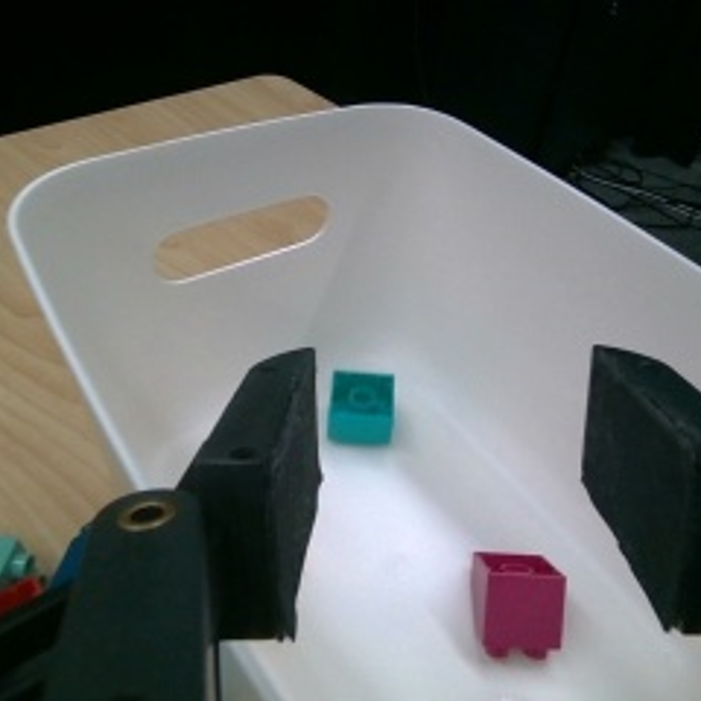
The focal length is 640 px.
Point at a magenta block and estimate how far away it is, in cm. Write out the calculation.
Pixel: (518, 585)
Opposite edges: (475, 603), (562, 608)
Apparent size = sqrt((562 - 475)^2 + (608 - 603)^2) = 87 px
True size: about 3.4 cm
Depth = focal length * true size / apparent size = 640 * 3.4 / 87 = 25.0 cm
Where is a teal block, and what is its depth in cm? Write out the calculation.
Pixel: (363, 389)
Opposite edges: (360, 372), (360, 442)
Apparent size = 442 - 372 = 70 px
True size: about 3.6 cm
Depth = focal length * true size / apparent size = 640 * 3.6 / 70 = 32.9 cm
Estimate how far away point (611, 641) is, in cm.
26.6
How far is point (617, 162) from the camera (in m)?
2.173
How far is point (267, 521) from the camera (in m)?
0.070
